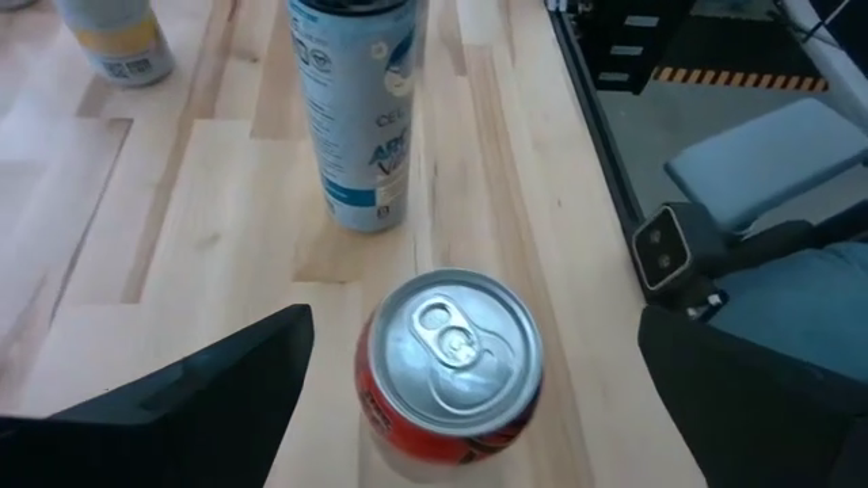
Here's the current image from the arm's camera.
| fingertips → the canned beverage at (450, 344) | 3.3 cm |
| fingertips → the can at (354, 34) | 13.3 cm |
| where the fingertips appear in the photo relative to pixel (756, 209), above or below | below |
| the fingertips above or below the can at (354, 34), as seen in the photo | below |
